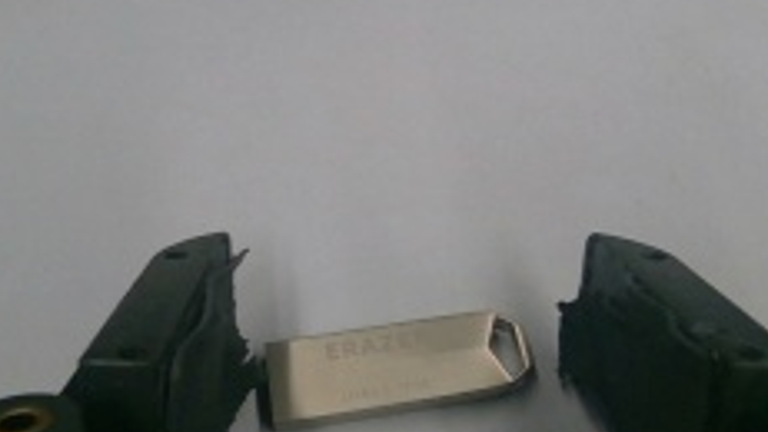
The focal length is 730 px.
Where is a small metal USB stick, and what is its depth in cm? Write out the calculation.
Location: (443, 360)
Endpoints: (269, 387), (528, 346)
Size in the image = sqrt((528 - 269)**2 + (387 - 346)**2) = 262 px
Real size ~ 3.9 cm
Depth = focal length * real size / size in the image = 730 * 3.9 / 262 = 10.9 cm
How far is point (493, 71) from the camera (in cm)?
13.7
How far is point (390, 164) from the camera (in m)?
0.13
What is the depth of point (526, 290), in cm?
11.4
